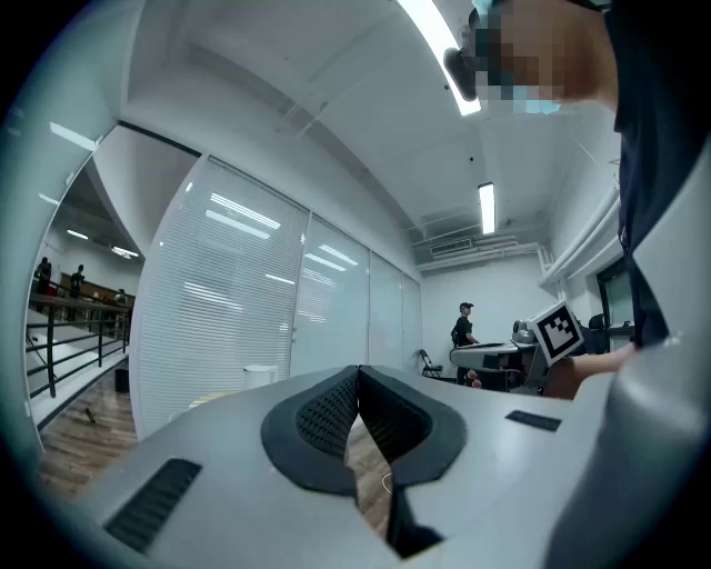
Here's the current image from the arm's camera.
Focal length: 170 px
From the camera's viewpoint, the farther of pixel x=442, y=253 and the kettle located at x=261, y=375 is pixel x=442, y=253.
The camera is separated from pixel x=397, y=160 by 6.9 feet.
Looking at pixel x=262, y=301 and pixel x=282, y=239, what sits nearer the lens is pixel x=262, y=301.
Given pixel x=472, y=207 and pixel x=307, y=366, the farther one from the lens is pixel x=472, y=207.
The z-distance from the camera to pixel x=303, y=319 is 5.0 feet.
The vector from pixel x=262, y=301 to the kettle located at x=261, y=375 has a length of 2.1 feet.
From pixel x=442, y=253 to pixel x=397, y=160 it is 8.1 feet.
